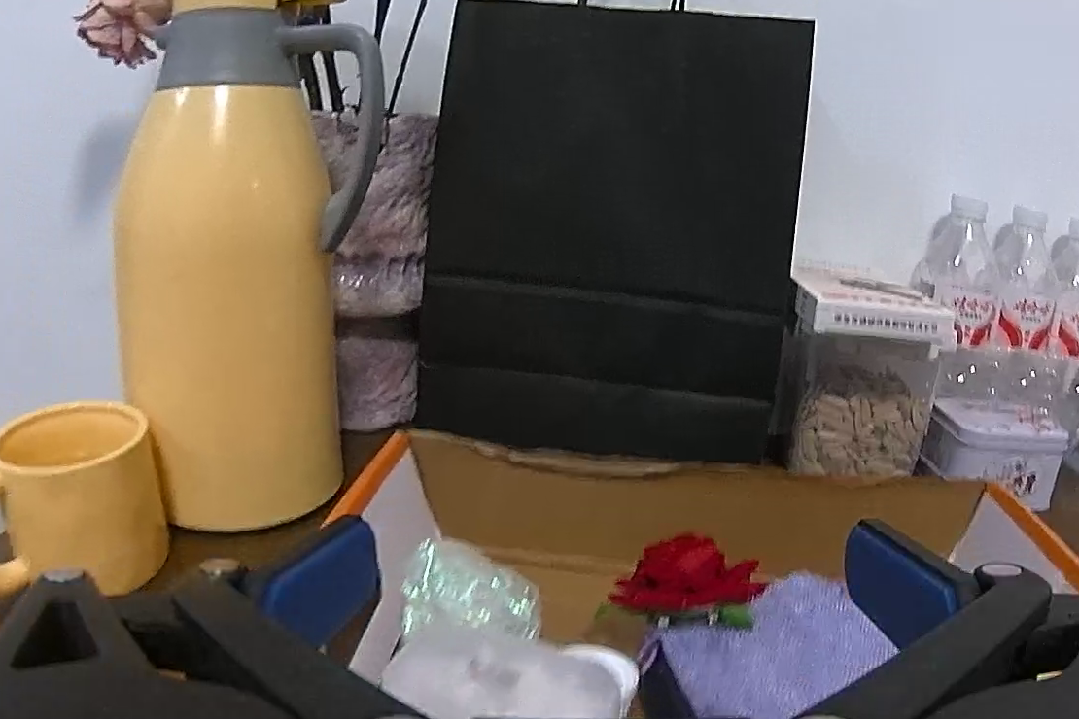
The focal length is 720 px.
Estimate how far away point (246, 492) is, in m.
0.366
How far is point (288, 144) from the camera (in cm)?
35.6
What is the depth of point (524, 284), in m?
0.497
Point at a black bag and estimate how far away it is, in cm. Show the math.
Location: (619, 154)
Endpoints: (435, 158), (797, 189)
Size in pixels = sqrt((797 - 435)**2 + (189 - 158)**2) = 363 px
Real size ~ 24.8 cm
Distance = focal length * real size / size in pixels = 720 * 24.8 / 363 = 49.2 cm
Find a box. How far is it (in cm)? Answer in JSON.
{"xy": [1013, 448], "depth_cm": 47.5}
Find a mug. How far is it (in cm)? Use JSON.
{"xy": [74, 469], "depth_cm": 26.4}
